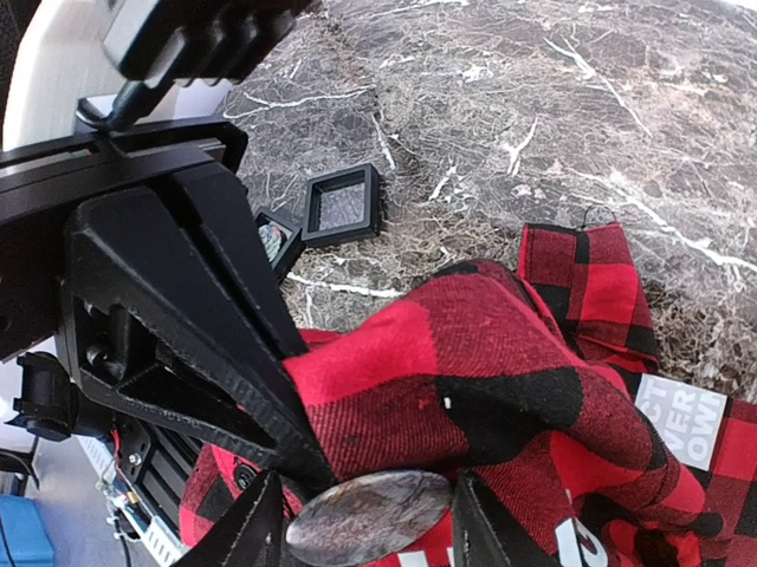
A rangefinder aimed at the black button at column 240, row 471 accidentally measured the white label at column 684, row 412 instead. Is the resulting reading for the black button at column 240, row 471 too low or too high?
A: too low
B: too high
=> B
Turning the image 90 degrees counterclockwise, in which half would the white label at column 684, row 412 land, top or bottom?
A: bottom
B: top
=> B
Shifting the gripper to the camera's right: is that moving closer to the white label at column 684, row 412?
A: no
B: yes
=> B
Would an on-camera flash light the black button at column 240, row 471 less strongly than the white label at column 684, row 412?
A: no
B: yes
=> A
